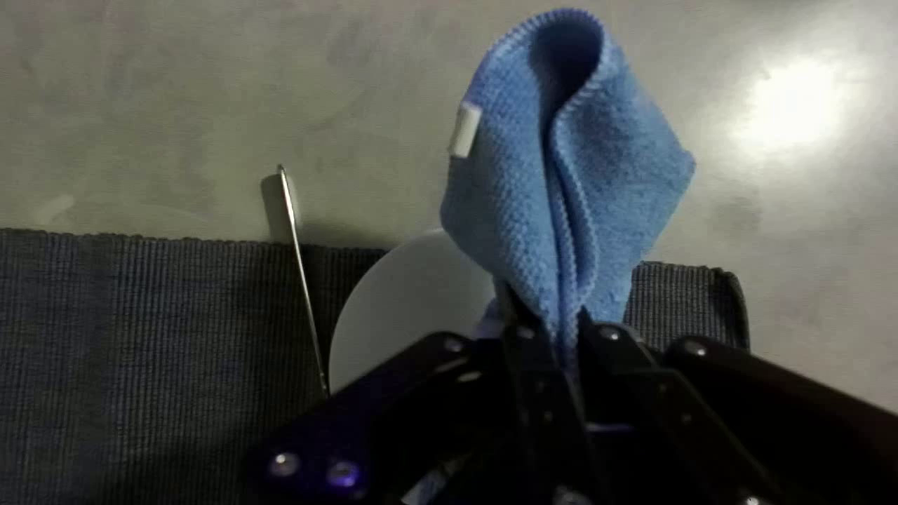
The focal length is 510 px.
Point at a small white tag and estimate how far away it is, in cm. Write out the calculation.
Pixel: (464, 130)
Opposite edges: (456, 158), (472, 104)
Size in pixels = √((472 - 456)² + (158 - 104)²) = 56 px
Physical size ≈ 1.5 cm
Distance = focal length · physical size / size in pixels = 510 · 1.5 / 56 = 13.7 cm
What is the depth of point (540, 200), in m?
0.138
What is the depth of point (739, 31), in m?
0.275
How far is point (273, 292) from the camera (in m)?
0.257
